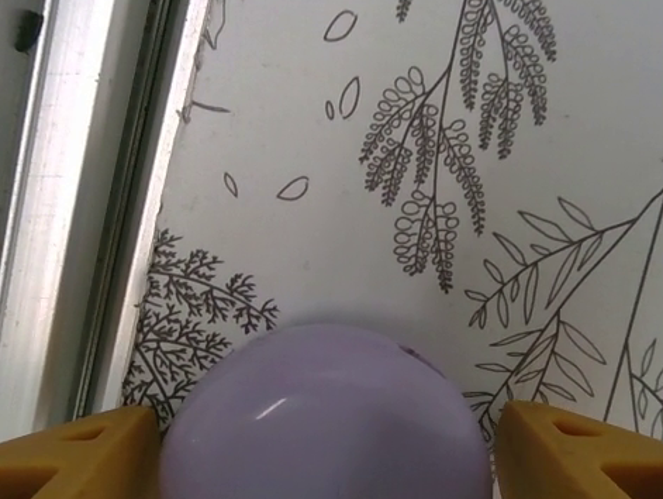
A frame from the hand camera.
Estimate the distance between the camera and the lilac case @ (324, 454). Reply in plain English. The distance from the camera to the lilac case @ (324, 454) is 0.076 m.
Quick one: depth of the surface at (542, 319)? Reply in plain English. In camera coordinates, the surface at (542, 319) has a depth of 0.091 m.
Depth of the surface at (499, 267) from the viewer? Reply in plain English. From where the picture was taken, the surface at (499, 267) is about 0.089 m away.
